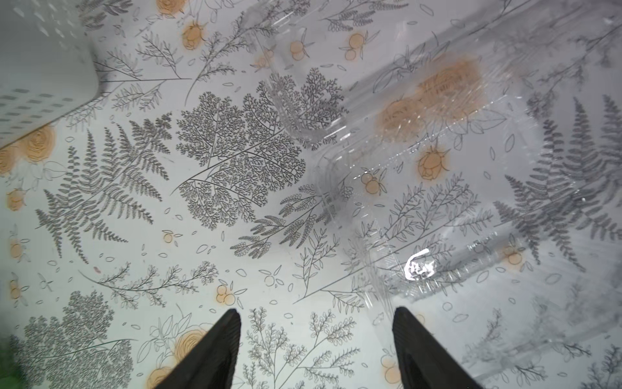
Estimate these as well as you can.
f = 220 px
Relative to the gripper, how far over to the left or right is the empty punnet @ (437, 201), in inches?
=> Around 3.5 in right.
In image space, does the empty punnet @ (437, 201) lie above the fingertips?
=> Yes.
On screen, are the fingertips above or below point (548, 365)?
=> In the picture, the fingertips are above point (548, 365).
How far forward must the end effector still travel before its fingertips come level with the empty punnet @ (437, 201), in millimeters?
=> Still 80 mm.
